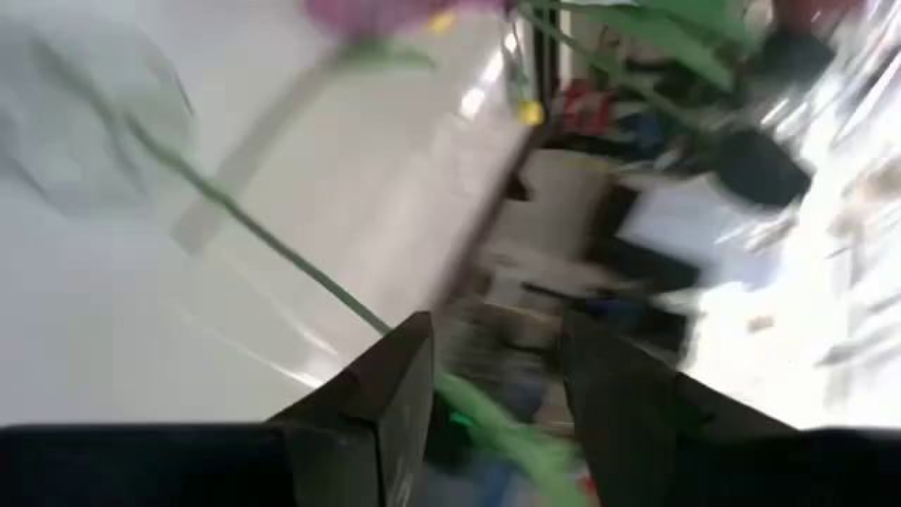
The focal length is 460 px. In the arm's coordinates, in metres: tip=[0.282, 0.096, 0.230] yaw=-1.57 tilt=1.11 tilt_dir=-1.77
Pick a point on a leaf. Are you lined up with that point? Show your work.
Leaf: at (686, 54)
Spot straight below the gripper: (3, 171)
Gap right in the picture: about 0.258 m
Gap up in the picture: about 0.035 m
Picture right, in the arm's axes = (cos(yaw), sin(yaw)) = (cos(-1.57), sin(-1.57)) = (0.001, -1.000)
Picture up, in the arm's axes = (-sin(yaw), cos(yaw)) = (1.000, 0.001)
Move = gap right * picture right + gap up * picture up = 0.258 * (0.001, -1.000) + 0.035 * (1.000, 0.001) = (0.035, -0.258) m
Target = tip + move = (0.282, 0.096) + (0.035, -0.258) = (0.317, -0.162) m
Distance to move = sqrt(0.035^2 + (-0.258)^2) = 0.260 m
Lined up (within 0.02 m)? 0.260 >= 0.02, so no
